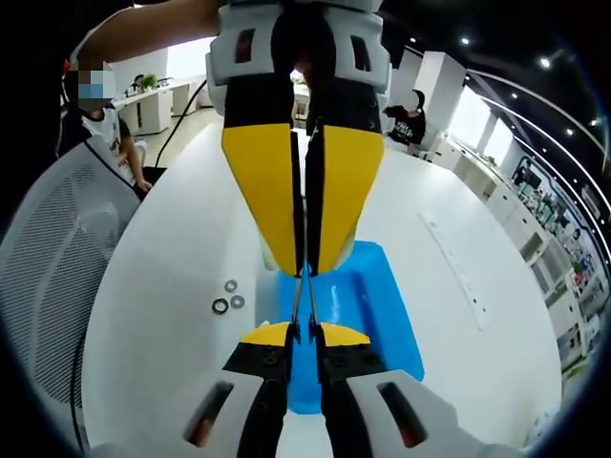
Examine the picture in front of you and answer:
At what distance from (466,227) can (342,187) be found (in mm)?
579

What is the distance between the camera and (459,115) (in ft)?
9.082

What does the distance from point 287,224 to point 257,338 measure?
6.0 cm

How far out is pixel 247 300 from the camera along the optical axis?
0.675 ft

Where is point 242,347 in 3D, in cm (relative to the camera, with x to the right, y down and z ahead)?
(-2.9, 5.0, 7.6)

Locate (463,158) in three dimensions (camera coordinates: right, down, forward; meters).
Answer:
(2.194, -1.057, 2.066)

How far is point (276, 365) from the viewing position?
0.067m

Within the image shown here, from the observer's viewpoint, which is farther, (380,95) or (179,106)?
(179,106)

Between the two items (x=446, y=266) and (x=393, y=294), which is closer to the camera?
(x=393, y=294)

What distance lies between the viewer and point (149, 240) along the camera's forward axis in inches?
8.71

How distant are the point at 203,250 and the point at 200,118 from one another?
3.753m

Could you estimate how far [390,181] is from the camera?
50.1 centimetres

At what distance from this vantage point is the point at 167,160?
167.6 cm

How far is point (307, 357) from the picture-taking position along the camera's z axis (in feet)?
0.565

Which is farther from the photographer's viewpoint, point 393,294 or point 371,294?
point 371,294

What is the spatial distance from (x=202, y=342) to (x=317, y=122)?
0.205 m

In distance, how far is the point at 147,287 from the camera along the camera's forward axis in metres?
0.178

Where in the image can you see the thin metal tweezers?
(312, 298)
